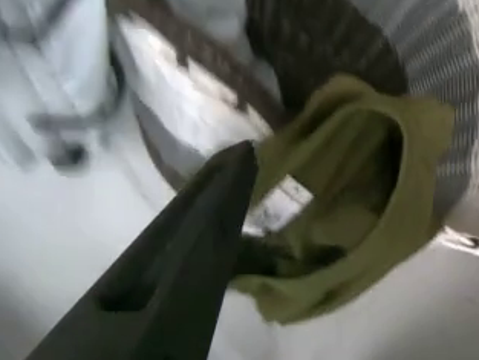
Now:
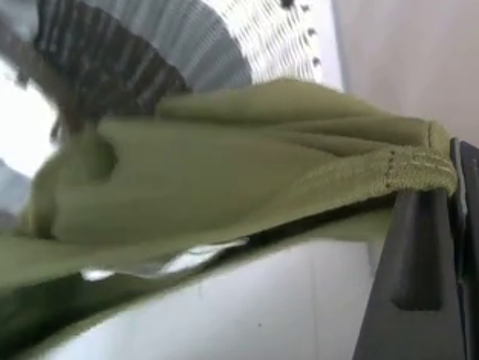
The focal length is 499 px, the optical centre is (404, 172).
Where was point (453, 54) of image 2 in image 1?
out of view
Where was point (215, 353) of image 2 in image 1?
[430, 326]
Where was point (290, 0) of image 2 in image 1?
out of view
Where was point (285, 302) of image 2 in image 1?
out of view
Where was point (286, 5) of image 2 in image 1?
out of view
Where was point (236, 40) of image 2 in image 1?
out of view
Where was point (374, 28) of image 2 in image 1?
out of view
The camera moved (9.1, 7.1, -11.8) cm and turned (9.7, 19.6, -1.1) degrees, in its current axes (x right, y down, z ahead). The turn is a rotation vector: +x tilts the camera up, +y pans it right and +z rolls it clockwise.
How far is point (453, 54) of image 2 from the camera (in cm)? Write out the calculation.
In image 1: out of view, so can't triangulate
Estimated depth ≈ 106.2 cm
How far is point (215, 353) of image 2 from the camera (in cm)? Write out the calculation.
In image 1: (430, 326)
Lens distortion: small
Without the rotation = (430, 326) rotated by (-9.7, -19.6, 1.1) degrees = (246, 434)
Disparity in y = 434 - 353 = 81 px
Pixels from centre = 434 - 172 = 262 px
Depth = (focal length · move down - pixels from centre · move ahead) / disparity = (499 · 7.1 - 262 · (-11.8)) / 81 = (3542.9 - (-3091.6)) / 81 = 6634.5 / 81 = 81.9 cm
